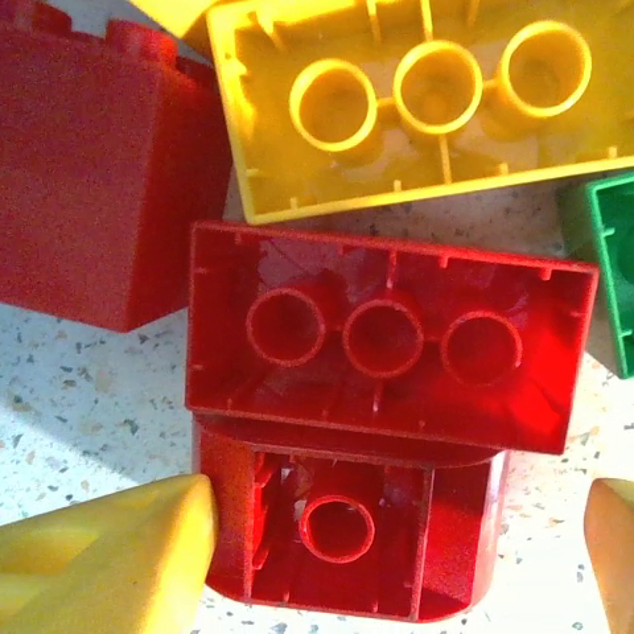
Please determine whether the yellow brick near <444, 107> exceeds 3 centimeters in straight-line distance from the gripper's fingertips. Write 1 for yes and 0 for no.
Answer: 1
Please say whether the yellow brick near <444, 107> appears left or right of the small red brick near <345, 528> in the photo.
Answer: right
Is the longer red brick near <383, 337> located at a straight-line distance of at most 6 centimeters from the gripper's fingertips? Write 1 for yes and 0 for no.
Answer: 1
